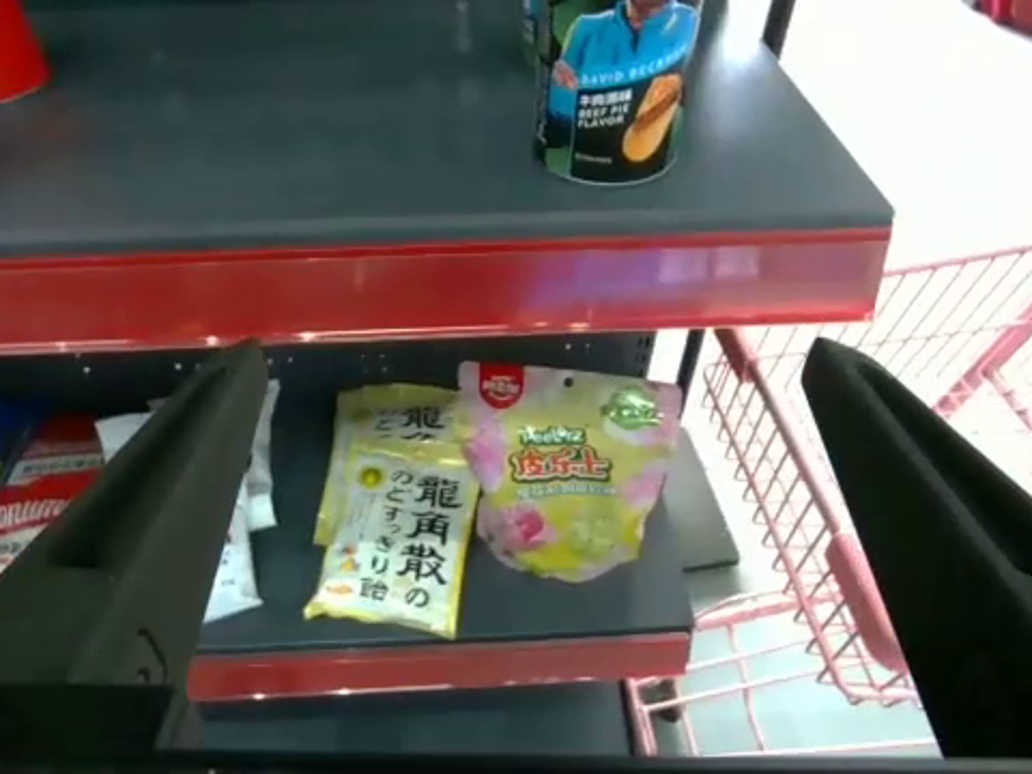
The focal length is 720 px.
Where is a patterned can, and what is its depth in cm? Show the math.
Position in the image: (615, 46)
Edges: (538, 92), (682, 92)
Size in pixels = 682 - 538 = 144 px
Physical size ≈ 5.8 cm
Distance = focal length · physical size / size in pixels = 720 · 5.8 / 144 = 29.0 cm
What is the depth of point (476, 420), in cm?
56.0
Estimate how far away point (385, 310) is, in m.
0.300
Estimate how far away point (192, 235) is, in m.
0.295
